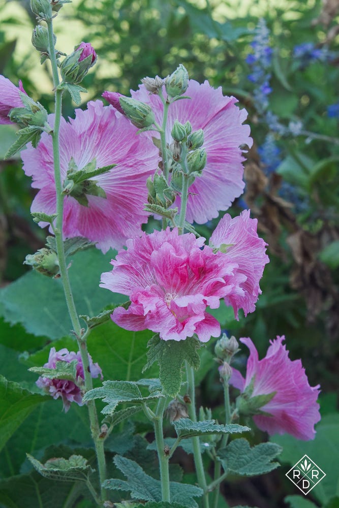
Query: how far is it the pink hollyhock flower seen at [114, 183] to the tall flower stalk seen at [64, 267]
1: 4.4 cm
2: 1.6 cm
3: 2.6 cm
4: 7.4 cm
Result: 4
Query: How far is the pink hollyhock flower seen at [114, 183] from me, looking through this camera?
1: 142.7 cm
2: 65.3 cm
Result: 2
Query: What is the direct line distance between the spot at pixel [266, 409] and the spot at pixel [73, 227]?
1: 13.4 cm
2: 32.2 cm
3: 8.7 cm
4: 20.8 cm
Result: 4
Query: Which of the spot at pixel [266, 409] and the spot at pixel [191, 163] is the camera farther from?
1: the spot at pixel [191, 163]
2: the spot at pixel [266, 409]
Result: 2
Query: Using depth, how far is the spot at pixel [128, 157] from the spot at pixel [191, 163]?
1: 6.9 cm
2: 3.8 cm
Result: 1
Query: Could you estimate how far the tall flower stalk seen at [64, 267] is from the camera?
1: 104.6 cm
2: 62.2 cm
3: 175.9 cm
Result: 2
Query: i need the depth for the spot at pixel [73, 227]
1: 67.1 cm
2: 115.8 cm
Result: 1
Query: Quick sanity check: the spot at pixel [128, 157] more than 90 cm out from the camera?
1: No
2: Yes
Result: 1
